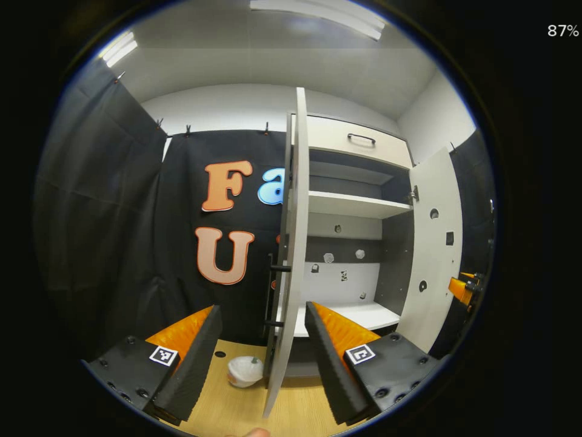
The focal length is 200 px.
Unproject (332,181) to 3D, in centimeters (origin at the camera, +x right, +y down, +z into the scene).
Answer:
(13.4, -13.2, 59.4)

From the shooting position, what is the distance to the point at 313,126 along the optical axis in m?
0.393

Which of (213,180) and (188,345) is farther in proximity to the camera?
(213,180)

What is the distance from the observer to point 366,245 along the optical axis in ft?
1.999

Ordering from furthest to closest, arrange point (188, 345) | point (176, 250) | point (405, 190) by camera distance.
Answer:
point (176, 250), point (405, 190), point (188, 345)

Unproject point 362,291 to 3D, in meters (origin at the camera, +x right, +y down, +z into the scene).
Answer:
(0.261, 0.282, 0.605)

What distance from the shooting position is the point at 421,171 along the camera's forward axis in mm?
396

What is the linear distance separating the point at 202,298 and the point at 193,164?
0.661 meters

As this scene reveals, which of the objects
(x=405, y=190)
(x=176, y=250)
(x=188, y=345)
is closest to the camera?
(x=188, y=345)

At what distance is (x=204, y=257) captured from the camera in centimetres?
69.3

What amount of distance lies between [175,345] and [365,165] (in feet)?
1.694

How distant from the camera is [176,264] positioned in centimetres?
68.5

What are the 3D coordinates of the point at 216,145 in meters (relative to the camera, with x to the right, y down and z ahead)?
(-0.319, -0.368, 0.754)

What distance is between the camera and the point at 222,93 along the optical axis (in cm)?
130.5

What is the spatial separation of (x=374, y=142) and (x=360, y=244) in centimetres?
36.0

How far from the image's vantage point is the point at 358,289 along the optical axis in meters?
0.604

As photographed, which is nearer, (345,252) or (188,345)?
(188,345)

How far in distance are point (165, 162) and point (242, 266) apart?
2.103 feet

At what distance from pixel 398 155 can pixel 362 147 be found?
117 millimetres

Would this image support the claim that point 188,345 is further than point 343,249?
No

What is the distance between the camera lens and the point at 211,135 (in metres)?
0.758

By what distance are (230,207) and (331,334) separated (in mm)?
705

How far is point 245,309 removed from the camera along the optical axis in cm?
68.8
